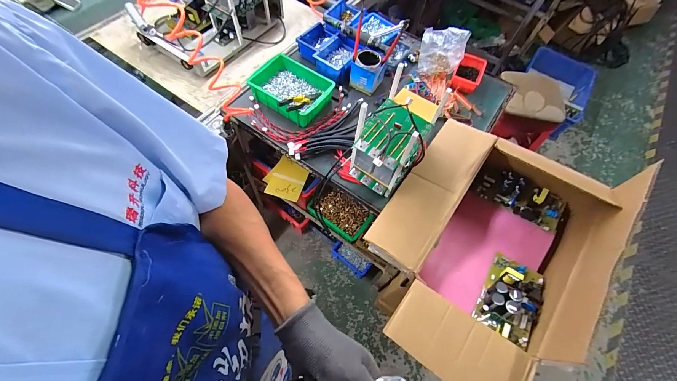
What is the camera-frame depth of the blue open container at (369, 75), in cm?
102.5
